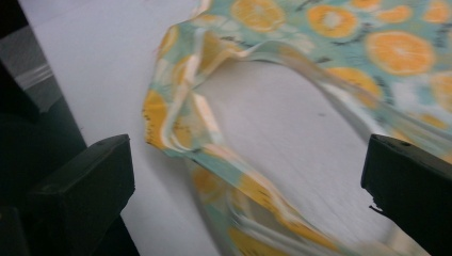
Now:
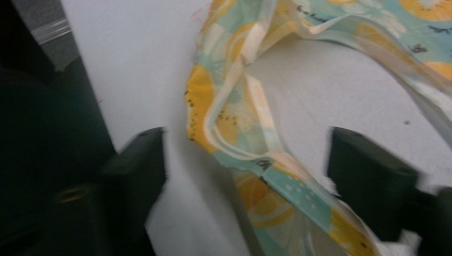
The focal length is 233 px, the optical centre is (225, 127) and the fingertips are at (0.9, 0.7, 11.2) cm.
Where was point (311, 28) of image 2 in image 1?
[239, 53]
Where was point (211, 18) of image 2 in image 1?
[159, 55]
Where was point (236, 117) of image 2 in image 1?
[188, 126]
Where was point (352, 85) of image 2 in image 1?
[279, 92]
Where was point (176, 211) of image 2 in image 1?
[147, 205]
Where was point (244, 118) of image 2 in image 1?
[195, 126]
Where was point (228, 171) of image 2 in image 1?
[184, 167]
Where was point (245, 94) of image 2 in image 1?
[194, 108]
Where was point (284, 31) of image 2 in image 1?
[221, 57]
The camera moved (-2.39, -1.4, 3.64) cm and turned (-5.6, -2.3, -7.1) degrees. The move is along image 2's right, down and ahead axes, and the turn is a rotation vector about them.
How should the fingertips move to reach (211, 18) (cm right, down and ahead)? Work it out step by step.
Same point in image 1: (159, 55)
Lens distortion: small
Corrected for the turn = (159, 55) rotated by (5.6, 2.3, 7.1) degrees = (178, 23)
Disparity in x = 178 − 211 = -33 px
Pixels from centre = 178 − 225 = -47 px
Depth = (focal length × move right − pixels from centre × move ahead) / disparity = (233 × (-2.39) − (-47) × 3.64) / (-33) = (-556.87 − (-171.08)) / (-33) = -385.79 / (-33) = 11.7 cm
Right of the camera = (x − centre x) × depth / focal length = (211 − 225) × 11.7 / 233 = -0.7 cm
Down from the camera = (y − centre y) × depth / focal length = (18 − 127) × 11.7 / 233 = -5.5 cm
From the fingertips = (right, down, depth) − fingertips = (-0.7, -5.5, 11.7) − (0.9, 0.7, 11.2) = (-1.6, -6.2, 0.5) cm
If I closed now, would that point be between the fingertips? no
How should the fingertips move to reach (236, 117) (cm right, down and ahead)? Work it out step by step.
Same point in image 1: (188, 126)
Lens distortion: small
Corrected for the turn = (188, 126) rotated by (5.6, 2.3, 7.1) degrees = (199, 99)
Disparity in x = 199 − 236 = -37 px
Pixels from centre = 199 − 225 = -26 px
Depth = (focal length × move right − pixels from centre × move ahead) / disparity = (233 × (-2.39) − (-26) × 3.64) / (-37) = (-556.87 − (-94.64)) / (-37) = -462.23 / (-37) = 12.5 cm
Right of the camera = (x − centre x) × depth / focal length = (236 − 225) × 12.5 / 233 = 0.6 cm
Down from the camera = (y − centre y) × depth / focal length = (117 − 127) × 12.5 / 233 = -0.5 cm
From the fingertips = (right, down, depth) − fingertips = (0.6, -0.5, 12.5) − (0.9, 0.7, 11.2) = (-0.3, -1.2, 1.3) cm
If I closed now, would that point be between the fingertips? no
